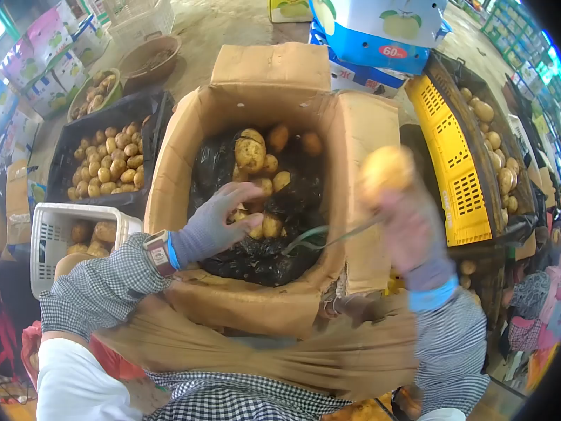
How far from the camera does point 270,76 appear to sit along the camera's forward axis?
1.387 feet

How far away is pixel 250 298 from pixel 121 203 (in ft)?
1.47

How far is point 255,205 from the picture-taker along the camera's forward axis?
66.6 cm

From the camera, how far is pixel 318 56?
0.42 metres

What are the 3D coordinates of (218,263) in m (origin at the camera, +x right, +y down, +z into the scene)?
(-0.161, 0.142, 0.544)

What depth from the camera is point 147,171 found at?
47.8 centimetres

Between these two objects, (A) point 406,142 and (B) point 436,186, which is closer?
(B) point 436,186

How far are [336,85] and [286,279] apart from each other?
59.7cm

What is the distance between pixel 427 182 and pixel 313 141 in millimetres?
381

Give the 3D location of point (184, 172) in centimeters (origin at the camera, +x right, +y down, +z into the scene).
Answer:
(-23.6, -9.4, 49.0)

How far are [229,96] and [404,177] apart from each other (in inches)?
17.43

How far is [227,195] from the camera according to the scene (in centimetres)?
30.1

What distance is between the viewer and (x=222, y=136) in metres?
0.56

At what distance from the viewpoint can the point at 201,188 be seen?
0.53 meters

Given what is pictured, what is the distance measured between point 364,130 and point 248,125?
1.129 ft

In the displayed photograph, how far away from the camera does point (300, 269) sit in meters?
0.52

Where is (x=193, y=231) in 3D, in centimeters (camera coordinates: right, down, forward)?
(-11.5, 2.8, 26.9)

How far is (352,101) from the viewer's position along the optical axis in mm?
419

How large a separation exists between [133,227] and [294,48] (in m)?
0.61
